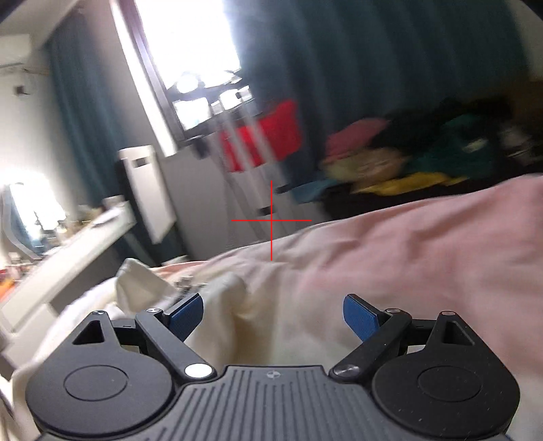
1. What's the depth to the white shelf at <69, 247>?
0.996 m
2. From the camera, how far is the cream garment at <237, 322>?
0.197 m
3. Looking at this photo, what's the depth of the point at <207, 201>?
1.625 m
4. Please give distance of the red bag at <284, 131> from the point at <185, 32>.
1.137 m
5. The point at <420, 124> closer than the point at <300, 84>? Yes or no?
Yes
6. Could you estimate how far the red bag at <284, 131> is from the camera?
0.936 m
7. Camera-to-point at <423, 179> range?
0.685 m
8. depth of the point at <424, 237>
0.195 m
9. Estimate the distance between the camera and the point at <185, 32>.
1.184 m
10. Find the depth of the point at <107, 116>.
1.414 m
